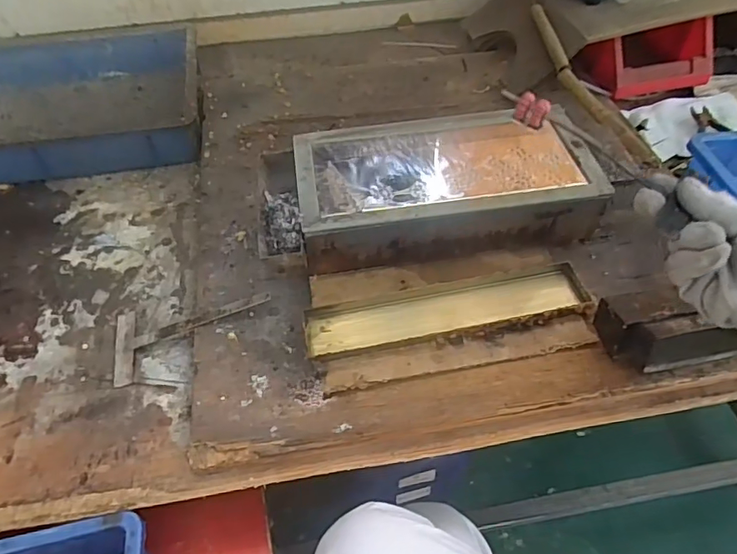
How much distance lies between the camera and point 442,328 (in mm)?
527

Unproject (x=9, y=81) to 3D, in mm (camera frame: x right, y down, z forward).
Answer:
(-609, -332, 876)

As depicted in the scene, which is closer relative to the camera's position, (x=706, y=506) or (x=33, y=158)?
(x=33, y=158)

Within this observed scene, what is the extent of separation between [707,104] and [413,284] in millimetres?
570

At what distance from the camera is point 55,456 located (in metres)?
0.49

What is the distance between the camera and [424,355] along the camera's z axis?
52.0 centimetres

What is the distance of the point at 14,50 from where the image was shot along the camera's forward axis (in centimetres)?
86.1

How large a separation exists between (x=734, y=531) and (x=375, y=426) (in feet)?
3.15

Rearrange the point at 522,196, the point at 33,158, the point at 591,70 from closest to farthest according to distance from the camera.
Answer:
the point at 522,196 → the point at 33,158 → the point at 591,70

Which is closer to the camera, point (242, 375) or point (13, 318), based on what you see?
point (242, 375)

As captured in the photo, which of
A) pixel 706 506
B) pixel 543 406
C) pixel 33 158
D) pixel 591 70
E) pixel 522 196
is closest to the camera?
pixel 543 406

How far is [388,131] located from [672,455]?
3.715 feet

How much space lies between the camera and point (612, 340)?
1.666 ft

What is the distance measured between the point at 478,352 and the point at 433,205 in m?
0.16

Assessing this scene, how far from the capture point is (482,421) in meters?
0.49

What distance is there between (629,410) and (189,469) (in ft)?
1.40

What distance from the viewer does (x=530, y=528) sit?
1107 mm

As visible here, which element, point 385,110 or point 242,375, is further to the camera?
point 385,110

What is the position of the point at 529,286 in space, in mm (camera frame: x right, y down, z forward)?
(176, 10, 562)

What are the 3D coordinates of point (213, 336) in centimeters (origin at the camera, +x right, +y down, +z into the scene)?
(-16.6, 6.3, 55.0)

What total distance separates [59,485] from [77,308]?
0.21 m

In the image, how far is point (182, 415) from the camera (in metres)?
0.52

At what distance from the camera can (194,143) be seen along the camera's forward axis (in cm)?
75.3
